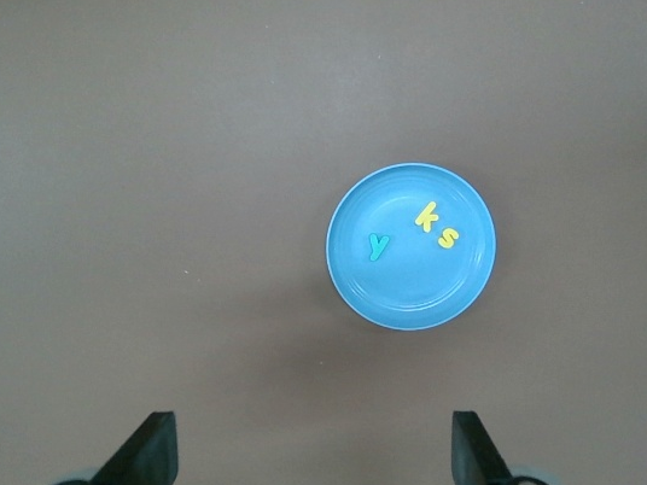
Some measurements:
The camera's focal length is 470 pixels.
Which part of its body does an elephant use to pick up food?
An elephant uses its trunk to pick up food.

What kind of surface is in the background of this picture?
A plain, smooth grey-brown surface.

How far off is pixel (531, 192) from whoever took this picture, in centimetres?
The scene depth at pixel (531, 192) is 54.8 cm.

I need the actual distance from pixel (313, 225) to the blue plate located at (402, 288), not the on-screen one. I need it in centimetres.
The distance separating pixel (313, 225) and the blue plate located at (402, 288) is roughly 13.3 cm.

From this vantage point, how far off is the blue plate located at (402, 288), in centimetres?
The distance between the lens and the blue plate located at (402, 288) is 56.3 cm.

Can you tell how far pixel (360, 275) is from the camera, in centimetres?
The estimated depth of pixel (360, 275) from the camera is 56.1 cm.

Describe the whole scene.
A blue plate lies right of centre on a bare grey-brown surface, seen from above. On it are a yellow K, a yellow S and a teal Y. Two dark gripper fingers reach in from the bottom of the view, and nothing else is on the surface apart from a few tiny specks.

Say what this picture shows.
A round blue plate holding three small letters sits on a plain surface, with two dark gripper fingers at the bottom edge.

